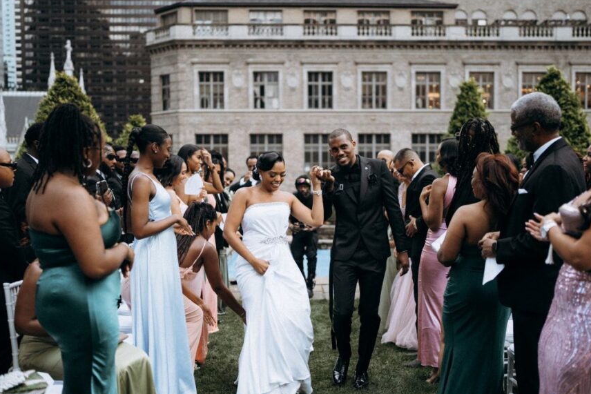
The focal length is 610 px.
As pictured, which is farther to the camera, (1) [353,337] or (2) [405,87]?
(2) [405,87]

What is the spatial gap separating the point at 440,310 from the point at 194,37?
32.8 m

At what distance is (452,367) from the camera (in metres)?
4.46

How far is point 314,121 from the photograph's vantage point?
36702 millimetres

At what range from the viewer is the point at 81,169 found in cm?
327

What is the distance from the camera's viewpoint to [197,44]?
36.5 metres

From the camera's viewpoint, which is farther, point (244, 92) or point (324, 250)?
point (244, 92)

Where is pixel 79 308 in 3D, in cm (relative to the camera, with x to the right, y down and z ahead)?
(-112, 58, 318)

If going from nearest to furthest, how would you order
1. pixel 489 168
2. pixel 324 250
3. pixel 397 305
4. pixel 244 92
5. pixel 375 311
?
1. pixel 489 168
2. pixel 375 311
3. pixel 397 305
4. pixel 324 250
5. pixel 244 92

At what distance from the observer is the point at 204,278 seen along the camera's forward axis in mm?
7419

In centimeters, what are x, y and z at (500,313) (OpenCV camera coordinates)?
(152, 87, 444)

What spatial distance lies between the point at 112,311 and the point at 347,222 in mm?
3016

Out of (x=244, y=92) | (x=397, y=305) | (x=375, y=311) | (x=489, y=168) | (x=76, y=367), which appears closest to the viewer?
(x=76, y=367)

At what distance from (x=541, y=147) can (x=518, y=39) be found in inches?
1418

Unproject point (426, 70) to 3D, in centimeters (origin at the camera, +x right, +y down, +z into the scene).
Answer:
(795, -771, 3669)

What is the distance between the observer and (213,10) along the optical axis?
37.7 m

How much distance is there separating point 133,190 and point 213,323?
2.26 m

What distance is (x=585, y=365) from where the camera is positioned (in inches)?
110

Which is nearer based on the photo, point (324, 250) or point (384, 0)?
point (324, 250)

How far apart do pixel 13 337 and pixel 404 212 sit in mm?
4832

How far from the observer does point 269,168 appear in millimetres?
5447

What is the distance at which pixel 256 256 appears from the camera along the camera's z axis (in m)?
5.49

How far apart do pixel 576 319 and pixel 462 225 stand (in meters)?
1.45
